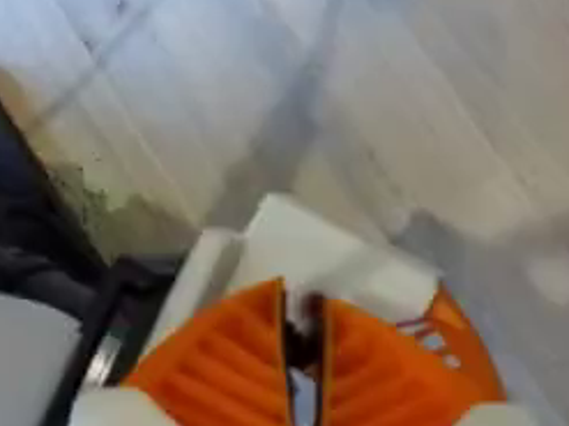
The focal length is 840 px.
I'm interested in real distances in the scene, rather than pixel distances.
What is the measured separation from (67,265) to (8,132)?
0.084 meters

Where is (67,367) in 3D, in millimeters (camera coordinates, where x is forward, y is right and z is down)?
(226, -58, 42)

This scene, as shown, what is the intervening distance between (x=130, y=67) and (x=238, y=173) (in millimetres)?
81

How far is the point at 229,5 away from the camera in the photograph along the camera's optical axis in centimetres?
42.0

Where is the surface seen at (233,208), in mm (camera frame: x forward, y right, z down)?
(419, -25, -2)

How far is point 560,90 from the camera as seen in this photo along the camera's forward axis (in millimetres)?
369

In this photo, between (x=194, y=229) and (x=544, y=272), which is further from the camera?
(x=194, y=229)

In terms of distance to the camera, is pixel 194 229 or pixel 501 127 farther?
pixel 194 229

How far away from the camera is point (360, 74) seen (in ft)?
1.307

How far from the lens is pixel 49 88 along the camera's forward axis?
0.455 metres

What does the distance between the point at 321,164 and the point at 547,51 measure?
0.112 m

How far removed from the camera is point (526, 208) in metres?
0.373

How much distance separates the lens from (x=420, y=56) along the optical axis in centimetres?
38.9

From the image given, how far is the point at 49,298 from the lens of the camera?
10.35 inches

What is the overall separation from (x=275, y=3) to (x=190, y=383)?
0.932 ft

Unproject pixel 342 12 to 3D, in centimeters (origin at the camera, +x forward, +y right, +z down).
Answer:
(40.2, 2.7, -9.3)

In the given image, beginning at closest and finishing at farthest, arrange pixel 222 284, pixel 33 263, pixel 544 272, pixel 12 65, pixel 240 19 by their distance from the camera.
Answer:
pixel 222 284, pixel 33 263, pixel 544 272, pixel 240 19, pixel 12 65

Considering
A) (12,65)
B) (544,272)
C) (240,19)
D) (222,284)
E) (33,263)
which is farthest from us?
(12,65)

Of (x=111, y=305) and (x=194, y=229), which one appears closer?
(x=111, y=305)

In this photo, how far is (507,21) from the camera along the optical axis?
377 mm

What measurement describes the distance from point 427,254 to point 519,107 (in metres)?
0.077

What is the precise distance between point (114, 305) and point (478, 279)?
20.5cm

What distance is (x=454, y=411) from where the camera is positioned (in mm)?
159
